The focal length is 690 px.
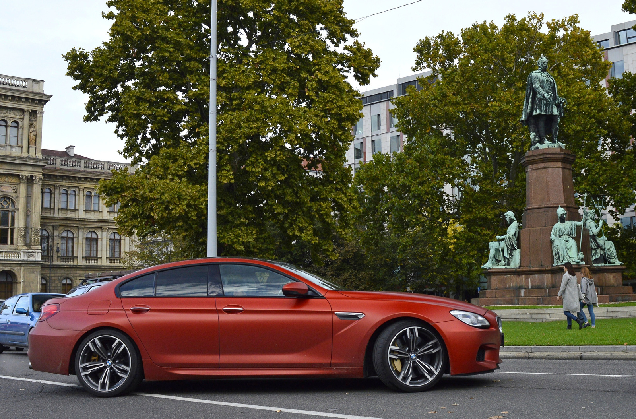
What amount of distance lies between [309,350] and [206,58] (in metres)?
16.7

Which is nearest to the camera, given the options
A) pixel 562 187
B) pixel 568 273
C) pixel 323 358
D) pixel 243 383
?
pixel 323 358

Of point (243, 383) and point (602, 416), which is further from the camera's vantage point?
point (243, 383)

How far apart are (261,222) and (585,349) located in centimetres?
1398

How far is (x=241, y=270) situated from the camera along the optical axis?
24.5ft

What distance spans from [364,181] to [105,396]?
99.5 feet

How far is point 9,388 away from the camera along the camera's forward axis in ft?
27.3

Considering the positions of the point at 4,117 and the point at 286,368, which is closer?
the point at 286,368

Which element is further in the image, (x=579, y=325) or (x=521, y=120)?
(x=521, y=120)

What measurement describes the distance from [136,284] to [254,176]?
14876mm

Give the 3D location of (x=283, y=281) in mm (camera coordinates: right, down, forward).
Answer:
(-370, 767, 7328)

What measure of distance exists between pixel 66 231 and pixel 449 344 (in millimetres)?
71380

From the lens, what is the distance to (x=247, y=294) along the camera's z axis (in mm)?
7328

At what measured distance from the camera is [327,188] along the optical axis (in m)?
24.1

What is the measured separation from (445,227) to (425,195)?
2.63 m

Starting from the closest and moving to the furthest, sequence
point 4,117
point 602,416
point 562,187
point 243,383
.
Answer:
point 602,416
point 243,383
point 562,187
point 4,117

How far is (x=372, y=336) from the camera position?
706cm

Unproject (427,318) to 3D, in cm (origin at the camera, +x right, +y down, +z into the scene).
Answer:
(111, 111, 701)

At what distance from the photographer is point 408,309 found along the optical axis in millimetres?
7055

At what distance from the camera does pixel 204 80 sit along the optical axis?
22.7 metres

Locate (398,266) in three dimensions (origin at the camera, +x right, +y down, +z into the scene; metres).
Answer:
(6.36, 4.51, 54.19)

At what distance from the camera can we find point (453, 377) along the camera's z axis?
27.3 feet

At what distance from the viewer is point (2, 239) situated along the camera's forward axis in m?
65.1
